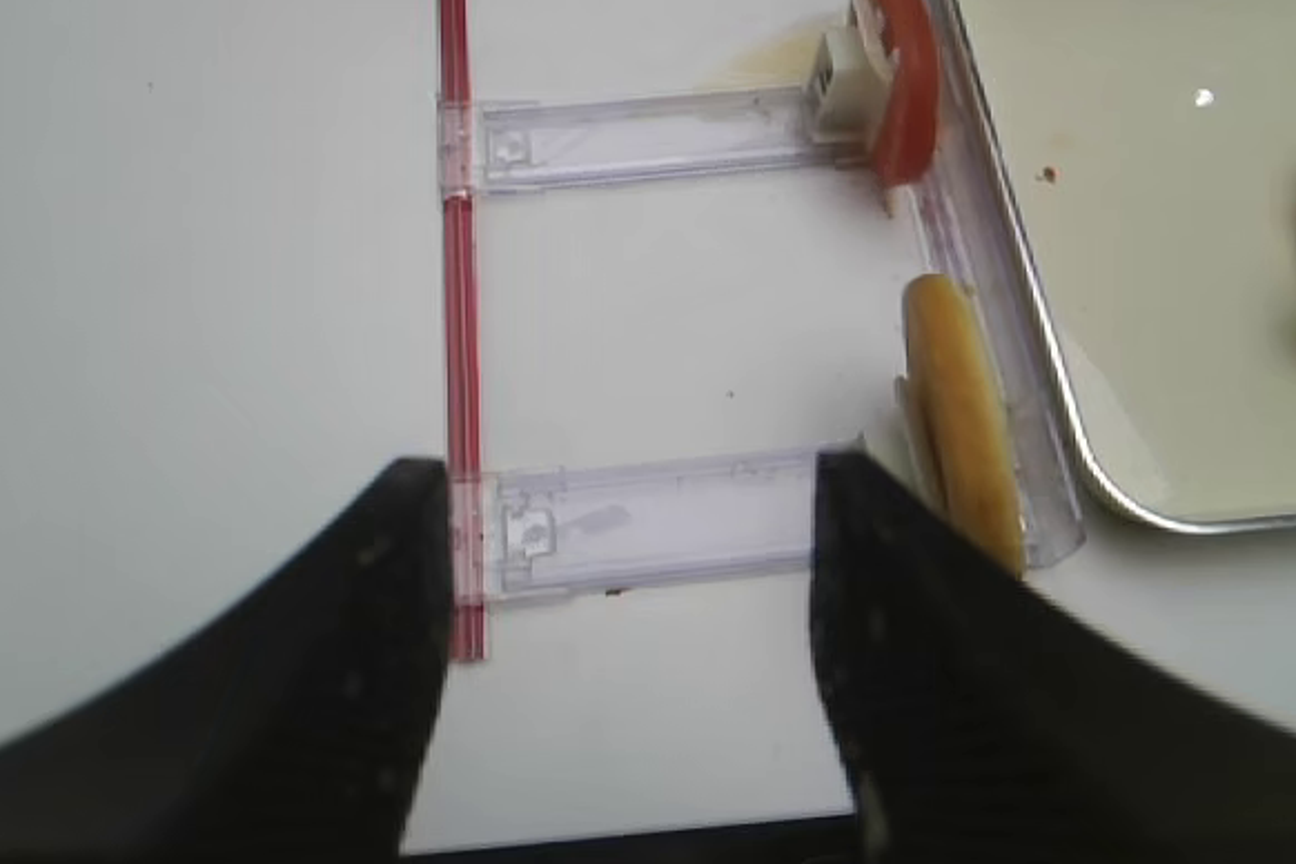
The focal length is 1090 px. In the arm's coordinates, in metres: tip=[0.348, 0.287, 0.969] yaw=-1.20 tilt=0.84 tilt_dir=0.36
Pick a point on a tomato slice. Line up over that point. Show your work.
Tomato slice: at (902, 154)
Where the gripper would land: (619, 720)
Error right in the image ≈ 0.092 m
Error up in the image ≈ 0.165 m
Image right, in the arm's axes = (cos(yaw), sin(yaw)) = (cos(-1.20), sin(-1.20)) = (0.362, -0.932)
Image up, in the arm's axes = (-sin(yaw), cos(yaw)) = (0.932, 0.362)
Move = error right × image right + error up × image up = 0.092 × (0.362, -0.932) + 0.165 × (0.932, 0.362) = (0.187, -0.026) m
Goal = tip + move = (0.348, 0.287) + (0.187, -0.026) = (0.535, 0.261) m
Length of the move = √(0.187² + (-0.026)²) = 0.189 m
Lined up to begin with (within 0.02 m)? 0.189 ≥ 0.02, so no
